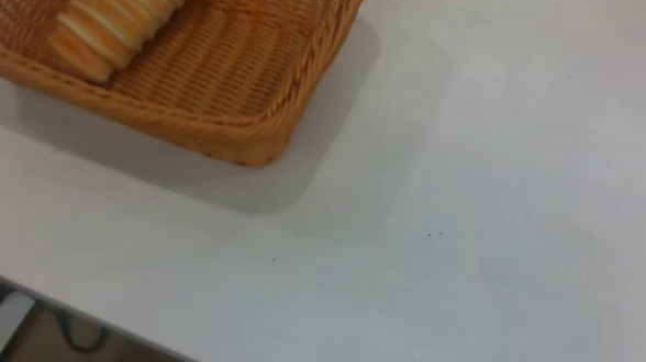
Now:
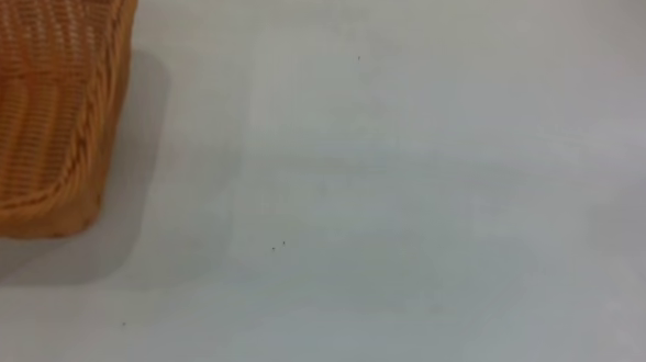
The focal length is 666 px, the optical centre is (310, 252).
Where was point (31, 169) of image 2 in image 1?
[235, 98]
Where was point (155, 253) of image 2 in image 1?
[320, 206]
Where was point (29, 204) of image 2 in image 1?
[235, 126]
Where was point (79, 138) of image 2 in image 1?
[294, 79]
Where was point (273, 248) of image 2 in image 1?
[430, 234]
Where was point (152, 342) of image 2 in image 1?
[295, 285]
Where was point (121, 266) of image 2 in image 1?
[287, 208]
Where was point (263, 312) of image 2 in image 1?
[404, 290]
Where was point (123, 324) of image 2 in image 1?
[274, 260]
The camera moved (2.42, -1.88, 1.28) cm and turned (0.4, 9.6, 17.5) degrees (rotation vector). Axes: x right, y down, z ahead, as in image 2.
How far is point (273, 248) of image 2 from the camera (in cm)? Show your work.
Match in image 1: (430, 234)
Lens distortion: small
Corrected for the turn = (430, 234) rotated by (-0.4, -9.6, -17.5) degrees = (309, 221)
Disparity in x = 309 − 273 = 36 px
Pixels from centre = 309 − 310 = -1 px
Depth = (focal length × move right − pixels from centre × move ahead) ÷ disparity = (666 × 2.42 − (-1) × 1.28) ÷ 36 = (1611.72 − (-1.28)) ÷ 36 = 1613 ÷ 36 = 44.8 cm
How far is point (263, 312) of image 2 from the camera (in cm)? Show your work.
Match in image 1: (404, 290)
Lens distortion: small
Corrected for the turn = (404, 290) rotated by (-0.4, -9.6, -17.5) degrees = (301, 281)
Disparity in x = 301 − 263 = 38 px
Pixels from centre = 301 − 310 = -9 px
Depth = (focal length × move right − pixels from centre × move ahead) ÷ disparity = (666 × 2.42 − (-9) × 1.28) ÷ 38 = (1611.72 − (-11.52)) ÷ 38 = 1623.24 ÷ 38 = 42.7 cm
